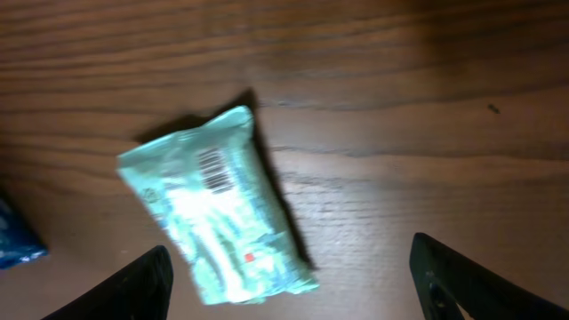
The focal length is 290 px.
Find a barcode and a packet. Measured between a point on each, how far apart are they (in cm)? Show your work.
Barcode: at (216, 180), depth ≈ 14.8 cm
Packet: at (192, 172), depth ≈ 14.8 cm
Gap across the image ≈ 1.3 cm
Depth gap = 14.8 - 14.8 = 0.0 cm
Total distance = √(gap across the image² + depth gap²) = √(1.3² + 0.0²) = 1.3 cm
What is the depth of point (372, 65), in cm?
13.6
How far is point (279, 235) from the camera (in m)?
0.166
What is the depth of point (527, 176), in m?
0.144
